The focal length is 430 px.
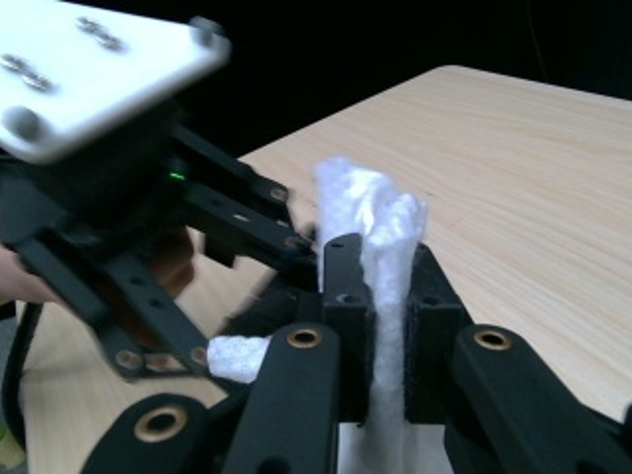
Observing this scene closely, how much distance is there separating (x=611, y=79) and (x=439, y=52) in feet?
2.504

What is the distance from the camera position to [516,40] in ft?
3.867

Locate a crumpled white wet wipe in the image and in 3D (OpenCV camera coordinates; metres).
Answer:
[382, 245], at (0.014, 0.002, 0.089)

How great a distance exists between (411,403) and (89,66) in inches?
4.21

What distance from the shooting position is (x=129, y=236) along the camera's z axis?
5.88 inches

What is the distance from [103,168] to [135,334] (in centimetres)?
5.8

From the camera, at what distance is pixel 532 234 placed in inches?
12.39

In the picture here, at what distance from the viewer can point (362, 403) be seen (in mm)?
79

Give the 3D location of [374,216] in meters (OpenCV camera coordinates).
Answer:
(0.014, -0.005, 0.103)

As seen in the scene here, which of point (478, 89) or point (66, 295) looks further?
point (478, 89)

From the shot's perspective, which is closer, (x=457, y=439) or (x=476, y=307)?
(x=457, y=439)

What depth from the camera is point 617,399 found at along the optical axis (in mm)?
211

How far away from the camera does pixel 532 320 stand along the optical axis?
25.7cm

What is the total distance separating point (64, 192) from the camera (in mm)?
128

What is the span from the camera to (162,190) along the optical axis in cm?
15.6

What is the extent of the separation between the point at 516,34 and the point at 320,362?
1370 mm

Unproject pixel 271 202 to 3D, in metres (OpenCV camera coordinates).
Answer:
(-0.018, -0.014, 0.175)

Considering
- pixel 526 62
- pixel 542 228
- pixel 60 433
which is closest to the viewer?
pixel 60 433
